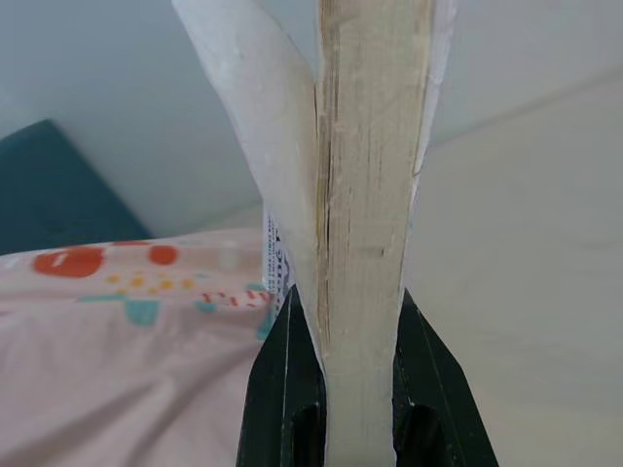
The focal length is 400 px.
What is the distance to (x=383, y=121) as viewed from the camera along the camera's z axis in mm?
62

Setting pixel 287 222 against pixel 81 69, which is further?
pixel 81 69

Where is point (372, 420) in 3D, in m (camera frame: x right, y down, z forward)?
(0.011, 0.034, 0.068)

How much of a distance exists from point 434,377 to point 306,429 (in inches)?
0.90

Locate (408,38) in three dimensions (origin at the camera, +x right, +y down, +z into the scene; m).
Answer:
(0.015, -0.029, 0.060)

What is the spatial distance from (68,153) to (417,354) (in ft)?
3.35

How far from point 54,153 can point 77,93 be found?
14.9 cm

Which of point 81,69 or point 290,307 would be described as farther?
point 81,69

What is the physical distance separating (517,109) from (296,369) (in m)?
0.93

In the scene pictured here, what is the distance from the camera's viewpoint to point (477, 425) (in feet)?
0.21

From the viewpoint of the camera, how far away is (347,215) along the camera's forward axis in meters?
0.06

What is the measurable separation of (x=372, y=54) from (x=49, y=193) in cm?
93.4

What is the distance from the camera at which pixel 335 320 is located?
6.7 cm

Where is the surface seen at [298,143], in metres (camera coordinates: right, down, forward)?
(-0.002, -0.015, 0.067)

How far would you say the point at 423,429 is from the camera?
0.210ft

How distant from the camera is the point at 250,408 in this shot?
6.3 centimetres

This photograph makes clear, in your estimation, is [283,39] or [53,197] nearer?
[283,39]

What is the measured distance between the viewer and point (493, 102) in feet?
2.72

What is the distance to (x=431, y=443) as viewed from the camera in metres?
0.06

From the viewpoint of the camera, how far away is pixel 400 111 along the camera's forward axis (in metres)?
0.06

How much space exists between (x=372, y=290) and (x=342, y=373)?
0.051 feet
